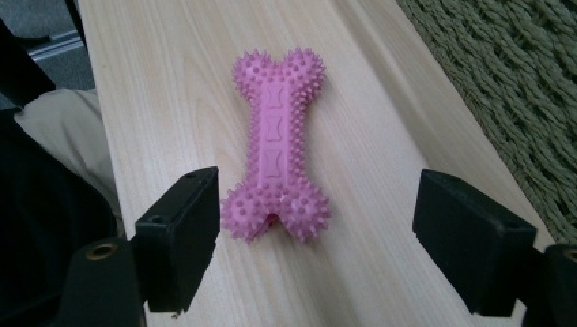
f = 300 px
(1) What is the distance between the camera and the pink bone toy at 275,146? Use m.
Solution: It's 0.160 m away.
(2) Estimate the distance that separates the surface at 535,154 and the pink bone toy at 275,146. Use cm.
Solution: approx 13.6 cm
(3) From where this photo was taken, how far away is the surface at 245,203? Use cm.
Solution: 14.9 cm.
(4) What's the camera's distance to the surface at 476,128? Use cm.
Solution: Around 18.7 cm.
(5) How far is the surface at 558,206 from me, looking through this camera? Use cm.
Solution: 15.2 cm or so.
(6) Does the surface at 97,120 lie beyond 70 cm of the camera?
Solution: No.
